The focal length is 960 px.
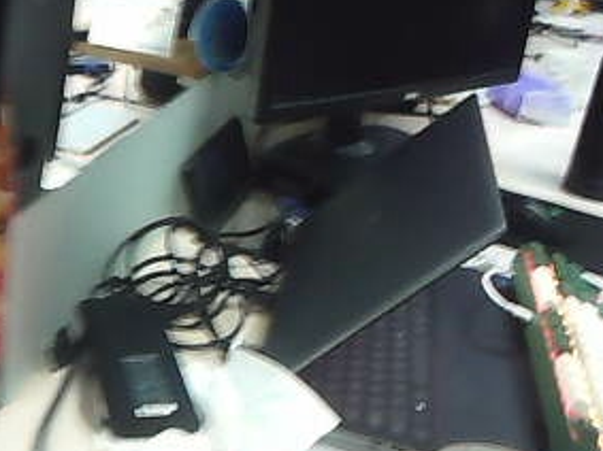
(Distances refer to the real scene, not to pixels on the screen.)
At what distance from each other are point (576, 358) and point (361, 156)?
546 millimetres

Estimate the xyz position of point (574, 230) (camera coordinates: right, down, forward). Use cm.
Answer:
(33.8, 0.5, 127.2)

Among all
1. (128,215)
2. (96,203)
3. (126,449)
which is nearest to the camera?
(126,449)

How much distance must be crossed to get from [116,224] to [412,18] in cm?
53.9

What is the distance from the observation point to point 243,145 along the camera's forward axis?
121.4 cm

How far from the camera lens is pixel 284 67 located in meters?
1.08

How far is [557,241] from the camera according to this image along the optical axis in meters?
1.21

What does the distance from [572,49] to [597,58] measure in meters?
0.06

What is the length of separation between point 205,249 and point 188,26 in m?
0.32

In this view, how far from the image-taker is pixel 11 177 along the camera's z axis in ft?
2.36

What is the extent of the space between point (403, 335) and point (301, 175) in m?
0.38

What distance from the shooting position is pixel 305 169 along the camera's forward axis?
4.181ft

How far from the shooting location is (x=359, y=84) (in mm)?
1197

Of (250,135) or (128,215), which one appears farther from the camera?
(250,135)

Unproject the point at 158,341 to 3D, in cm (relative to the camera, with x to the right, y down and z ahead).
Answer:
(-12.1, 9.9, 81.7)

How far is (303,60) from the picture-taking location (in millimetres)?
1101

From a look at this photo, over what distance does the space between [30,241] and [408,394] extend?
33.9 cm

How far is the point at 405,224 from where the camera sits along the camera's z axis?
828 mm

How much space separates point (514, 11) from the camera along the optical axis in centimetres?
142.9

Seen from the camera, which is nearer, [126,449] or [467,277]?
[126,449]

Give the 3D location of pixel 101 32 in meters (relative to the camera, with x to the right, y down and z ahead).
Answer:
(-0.244, -0.237, 1.158)

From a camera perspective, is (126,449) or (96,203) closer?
(126,449)

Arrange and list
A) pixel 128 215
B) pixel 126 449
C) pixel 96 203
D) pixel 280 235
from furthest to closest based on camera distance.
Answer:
pixel 280 235
pixel 128 215
pixel 96 203
pixel 126 449
